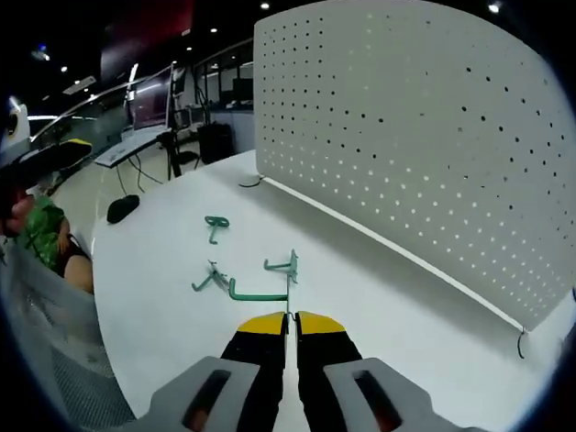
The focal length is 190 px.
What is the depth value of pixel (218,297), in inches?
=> Around 8.1 in
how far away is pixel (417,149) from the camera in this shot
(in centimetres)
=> Around 18.8 cm
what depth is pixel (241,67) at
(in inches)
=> Around 144.9 in
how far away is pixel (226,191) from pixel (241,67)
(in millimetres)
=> Around 5016 mm
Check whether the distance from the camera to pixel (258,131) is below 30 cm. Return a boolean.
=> False
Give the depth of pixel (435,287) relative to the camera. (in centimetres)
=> Around 20.6 cm
